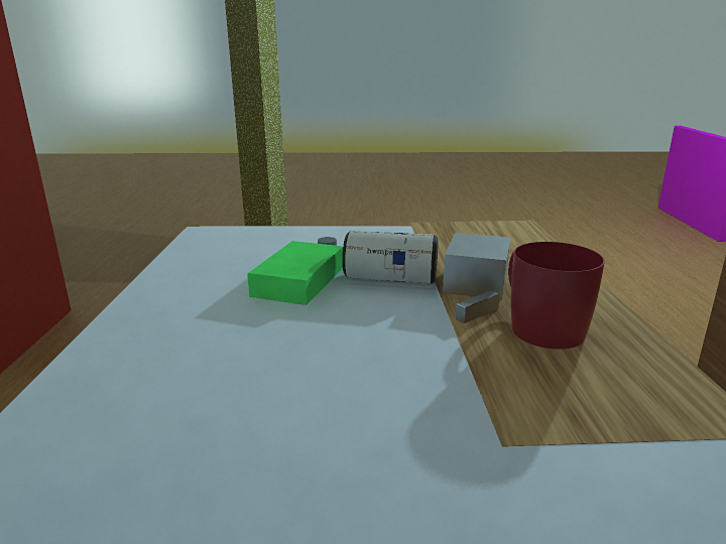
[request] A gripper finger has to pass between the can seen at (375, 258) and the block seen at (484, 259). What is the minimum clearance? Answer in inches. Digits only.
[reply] 0.5
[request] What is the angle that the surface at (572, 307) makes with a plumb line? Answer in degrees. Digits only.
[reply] 3
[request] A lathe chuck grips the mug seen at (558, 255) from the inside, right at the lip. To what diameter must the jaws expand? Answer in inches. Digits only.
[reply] 3.5
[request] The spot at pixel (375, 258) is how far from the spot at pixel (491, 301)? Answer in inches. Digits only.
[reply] 6.2
